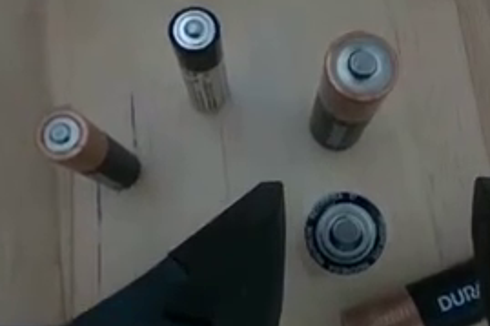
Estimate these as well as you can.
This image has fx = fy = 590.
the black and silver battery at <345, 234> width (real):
0.5 in
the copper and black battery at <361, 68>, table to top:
2.0 in
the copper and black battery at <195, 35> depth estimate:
4.5 in
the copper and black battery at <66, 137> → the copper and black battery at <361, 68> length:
2.2 in
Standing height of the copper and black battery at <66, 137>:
1.7 in
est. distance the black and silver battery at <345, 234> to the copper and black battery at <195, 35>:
1.9 in
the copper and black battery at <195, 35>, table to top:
1.7 in
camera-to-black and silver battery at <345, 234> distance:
3.9 in
